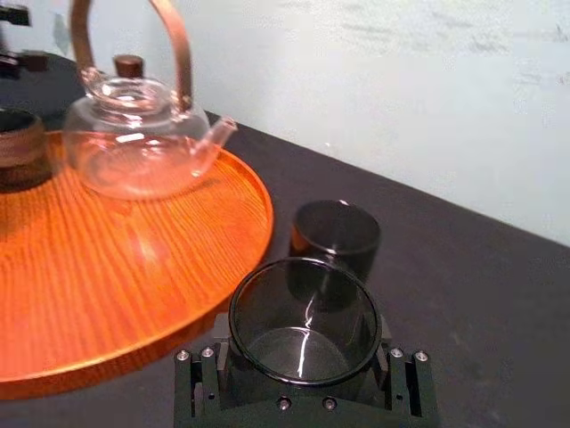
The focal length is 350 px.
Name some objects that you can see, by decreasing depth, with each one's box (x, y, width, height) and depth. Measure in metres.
clear glass teapot: [63, 0, 173, 200]; 0.314 m
round orange wooden tray: [0, 133, 273, 266]; 0.253 m

